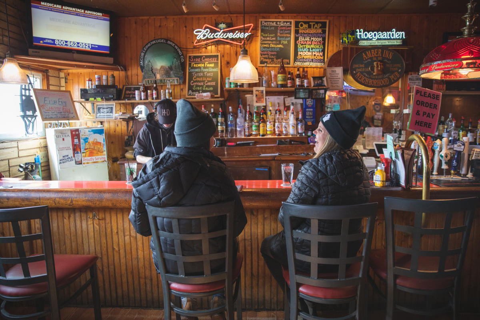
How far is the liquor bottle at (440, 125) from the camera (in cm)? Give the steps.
Edge pixels: (442, 116), (440, 136)
Physical size ≈ 32.2 cm
Size in the image = sqrt((442 - 440)^2 + (136 - 116)^2) = 20 px
Focal length ≈ 310 px
Depth = focal length * physical size / size in the image = 310 * 32.2 / 20 = 499.1 cm
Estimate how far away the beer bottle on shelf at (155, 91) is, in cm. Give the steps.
Edge pixels: (155, 80), (155, 99)
Physical size ≈ 30.1 cm
Size in the image = 99 - 80 = 19 px
Depth = focal length * physical size / size in the image = 310 * 30.1 / 19 = 491.1 cm
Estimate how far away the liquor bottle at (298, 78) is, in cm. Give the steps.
Edge pixels: (298, 67), (299, 87)
Physical size ≈ 30.3 cm
Size in the image = sqrt((299 - 298)^2 + (87 - 67)^2) = 20 px
Depth = focal length * physical size / size in the image = 310 * 30.3 / 20 = 469.6 cm
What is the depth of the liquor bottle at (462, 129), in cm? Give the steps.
Edge pixels: (462, 116), (462, 140)
Physical size ≈ 36.1 cm
Size in the image = 140 - 116 = 24 px
Depth = focal length * physical size / size in the image = 310 * 36.1 / 24 = 466.3 cm
